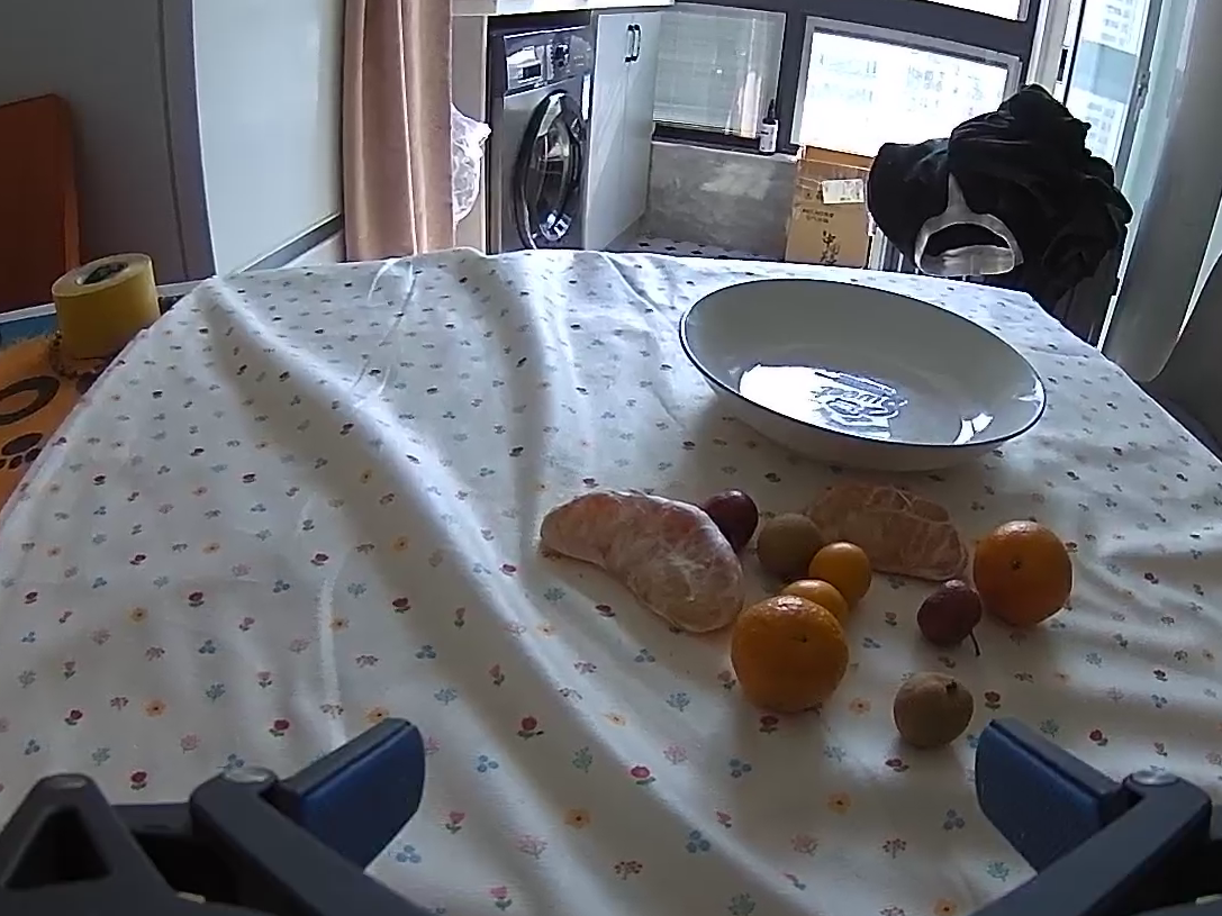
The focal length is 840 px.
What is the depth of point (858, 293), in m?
0.532
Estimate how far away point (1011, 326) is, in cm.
62.2
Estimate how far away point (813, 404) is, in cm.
46.6
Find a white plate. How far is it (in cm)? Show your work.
Pixel: (848, 373)
Opposite edges: (680, 331), (1036, 420)
Size in pixels = sqrt((1036 - 680)**2 + (420 - 331)**2) = 367 px
Physical size ~ 20.1 cm
Distance from the camera = focal length * physical size / size in pixels = 840 * 20.1 / 367 = 46.0 cm
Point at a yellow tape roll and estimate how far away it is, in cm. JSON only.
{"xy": [105, 302], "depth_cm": 45.0}
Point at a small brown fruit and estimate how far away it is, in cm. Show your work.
Pixel: (953, 607)
Opposite edges: (926, 638), (973, 590)
Size in pixels = sqrt((973 - 926)**2 + (638 - 590)**2) = 67 px
Physical size ~ 2.7 cm
Distance from the camera = focal length * physical size / size in pixels = 840 * 2.7 / 67 = 33.9 cm
